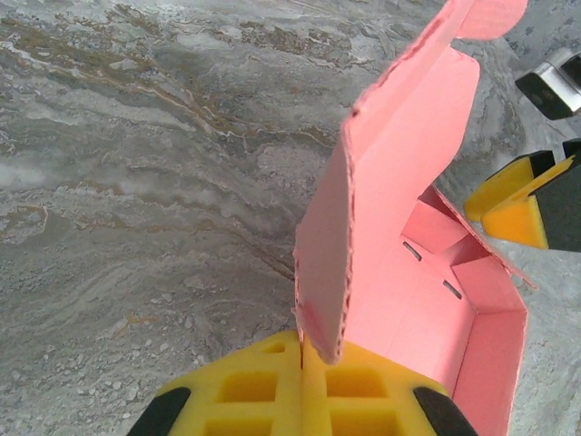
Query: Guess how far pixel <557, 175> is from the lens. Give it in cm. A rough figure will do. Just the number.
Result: 21
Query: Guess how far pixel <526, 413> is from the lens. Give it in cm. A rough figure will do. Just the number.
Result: 27
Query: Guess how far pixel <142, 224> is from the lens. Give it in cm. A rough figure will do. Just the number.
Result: 19
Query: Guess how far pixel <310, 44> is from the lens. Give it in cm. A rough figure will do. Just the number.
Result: 32
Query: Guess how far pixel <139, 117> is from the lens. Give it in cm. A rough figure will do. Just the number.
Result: 21
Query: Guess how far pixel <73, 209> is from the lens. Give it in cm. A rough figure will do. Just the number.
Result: 18
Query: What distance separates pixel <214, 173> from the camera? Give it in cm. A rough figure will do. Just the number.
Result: 22
